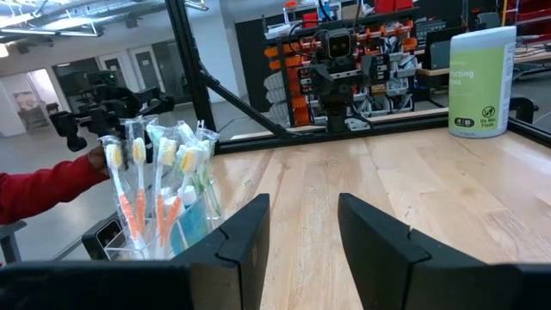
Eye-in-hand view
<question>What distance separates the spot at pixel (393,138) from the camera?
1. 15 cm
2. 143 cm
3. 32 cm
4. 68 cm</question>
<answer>4</answer>
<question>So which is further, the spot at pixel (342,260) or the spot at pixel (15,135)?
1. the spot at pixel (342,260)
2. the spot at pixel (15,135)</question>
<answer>2</answer>
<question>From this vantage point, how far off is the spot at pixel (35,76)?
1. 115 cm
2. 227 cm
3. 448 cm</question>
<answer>3</answer>
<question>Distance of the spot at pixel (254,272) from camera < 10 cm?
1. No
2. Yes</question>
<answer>2</answer>
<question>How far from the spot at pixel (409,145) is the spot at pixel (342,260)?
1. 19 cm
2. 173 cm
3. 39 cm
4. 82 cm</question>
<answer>3</answer>
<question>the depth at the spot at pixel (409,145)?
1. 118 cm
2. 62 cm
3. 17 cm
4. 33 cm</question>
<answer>2</answer>
